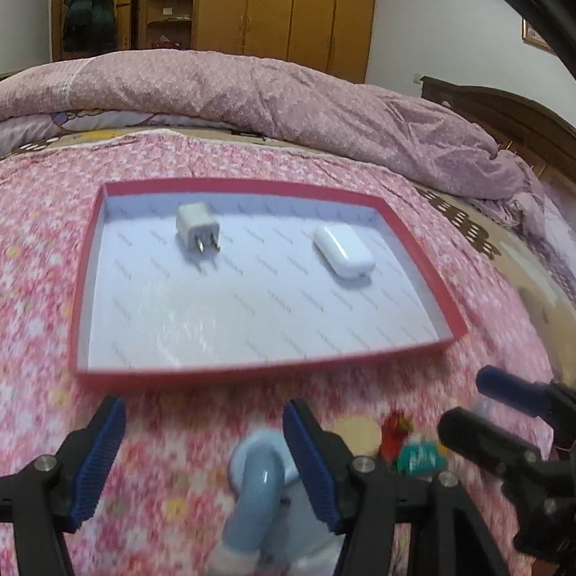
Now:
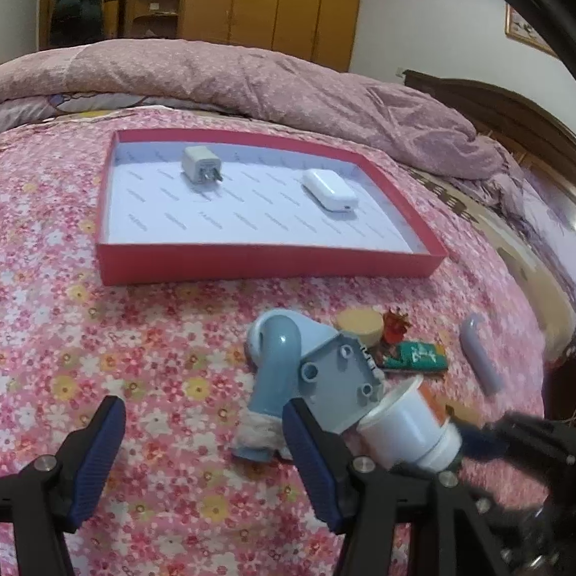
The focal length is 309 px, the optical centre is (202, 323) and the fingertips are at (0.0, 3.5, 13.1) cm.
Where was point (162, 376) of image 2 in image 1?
[142, 496]
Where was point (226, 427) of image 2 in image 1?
[201, 548]
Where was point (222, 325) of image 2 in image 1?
[206, 443]
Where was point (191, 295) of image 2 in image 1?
[176, 406]
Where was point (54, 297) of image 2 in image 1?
[36, 403]
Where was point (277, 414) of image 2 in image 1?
[248, 552]
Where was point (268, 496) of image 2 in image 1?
out of view
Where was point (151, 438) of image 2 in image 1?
[131, 553]
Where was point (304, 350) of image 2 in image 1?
[288, 479]
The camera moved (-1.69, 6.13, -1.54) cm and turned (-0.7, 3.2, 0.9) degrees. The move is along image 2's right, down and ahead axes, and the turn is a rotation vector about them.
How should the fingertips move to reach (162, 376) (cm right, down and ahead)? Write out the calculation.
Match in image 1: (142, 496)
Lens distortion: too large to triangulate
Depth ≈ 15.4 cm
Right of the camera = (x - centre x) * depth / focal length = (162 - 202) * 15.4 / 309 = -2.0 cm
Down from the camera = (y - centre y) * depth / focal length = (376 - 323) * 15.4 / 309 = 2.6 cm
Offset = (right, down, depth) - fingertips = (-2.0, 2.6, 15.4) - (0.0, 3.5, 13.1) = (-2.0, -0.9, 2.3) cm
Would the fingertips close on that exact spot? no
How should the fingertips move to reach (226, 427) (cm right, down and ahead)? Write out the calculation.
Match in image 1: (201, 548)
Lens distortion: too large to triangulate
Depth ≈ 14.2 cm
Right of the camera ≈ 1.2 cm
Down from the camera ≈ 5.0 cm
Offset = (right, down, depth) - fingertips = (1.2, 5.0, 14.2) - (0.0, 3.5, 13.1) = (1.2, 1.5, 1.1) cm
Would the fingertips close on that exact spot? maybe
